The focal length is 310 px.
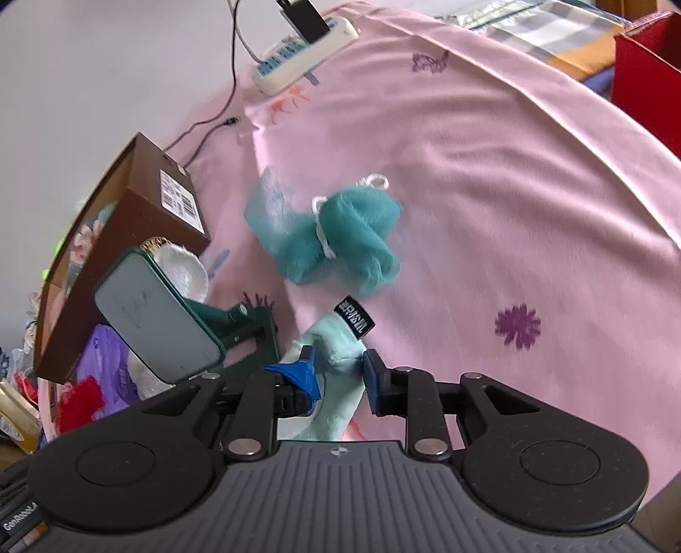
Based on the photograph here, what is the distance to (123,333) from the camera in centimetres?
16.6

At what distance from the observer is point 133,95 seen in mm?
454

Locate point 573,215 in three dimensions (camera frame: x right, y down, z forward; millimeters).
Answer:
(140, -37, 150)

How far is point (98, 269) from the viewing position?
243 millimetres

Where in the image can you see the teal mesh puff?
[341,238]

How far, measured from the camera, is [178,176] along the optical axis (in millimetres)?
365

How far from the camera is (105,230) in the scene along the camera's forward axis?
0.230 metres

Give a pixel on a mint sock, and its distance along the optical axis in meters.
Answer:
[337, 361], 0.127 meters

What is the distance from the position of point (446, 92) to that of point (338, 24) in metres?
0.236

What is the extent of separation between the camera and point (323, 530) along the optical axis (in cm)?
3.6

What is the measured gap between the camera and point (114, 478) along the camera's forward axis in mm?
38

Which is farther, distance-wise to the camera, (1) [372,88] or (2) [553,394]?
(1) [372,88]

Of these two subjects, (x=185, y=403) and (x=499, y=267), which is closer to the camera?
(x=185, y=403)

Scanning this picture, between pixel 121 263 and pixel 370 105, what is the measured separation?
0.258 metres

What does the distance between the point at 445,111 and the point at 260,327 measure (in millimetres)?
229

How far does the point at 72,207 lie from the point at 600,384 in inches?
36.28

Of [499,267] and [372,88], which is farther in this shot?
[372,88]

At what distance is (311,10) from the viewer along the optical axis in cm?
30.5

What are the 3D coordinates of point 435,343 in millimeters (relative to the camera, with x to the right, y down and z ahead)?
(53, 37, 169)
